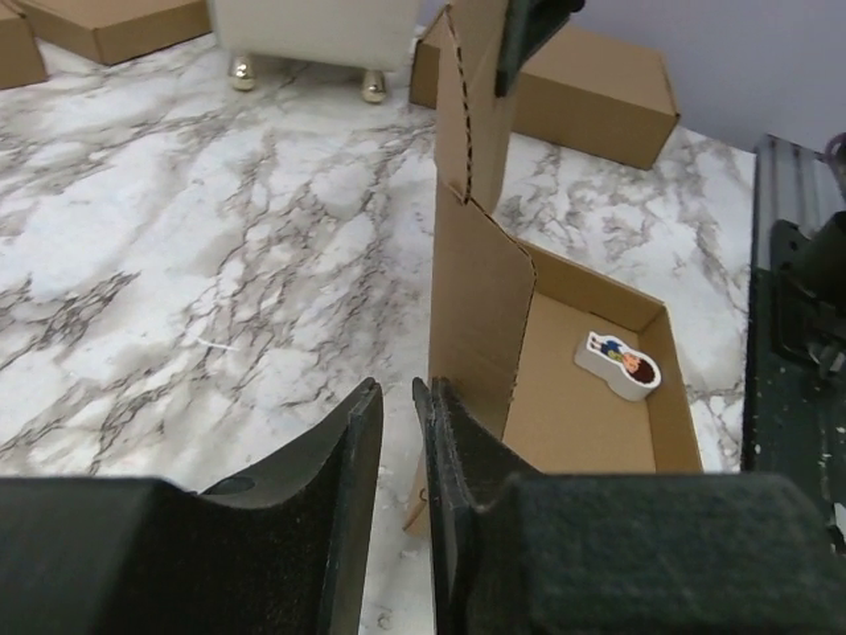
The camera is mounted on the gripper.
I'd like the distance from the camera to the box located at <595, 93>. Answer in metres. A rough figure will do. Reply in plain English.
Seen from the camera, the box located at <595, 93> lies at a depth of 0.49 m.
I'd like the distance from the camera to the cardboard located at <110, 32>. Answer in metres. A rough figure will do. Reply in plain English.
Seen from the camera, the cardboard located at <110, 32> lies at a depth of 0.47 m.
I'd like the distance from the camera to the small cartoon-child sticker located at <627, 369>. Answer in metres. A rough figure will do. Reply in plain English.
Seen from the camera, the small cartoon-child sticker located at <627, 369> lies at a depth of 0.31 m.
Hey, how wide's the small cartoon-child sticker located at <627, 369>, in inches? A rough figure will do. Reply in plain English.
For the small cartoon-child sticker located at <627, 369>, the width is 1 in.
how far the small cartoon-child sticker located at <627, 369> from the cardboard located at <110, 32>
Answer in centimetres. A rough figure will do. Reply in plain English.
The distance of the small cartoon-child sticker located at <627, 369> from the cardboard located at <110, 32> is about 53 cm.
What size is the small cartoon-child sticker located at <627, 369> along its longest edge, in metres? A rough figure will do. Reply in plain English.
In real life, the small cartoon-child sticker located at <627, 369> is about 0.05 m long.
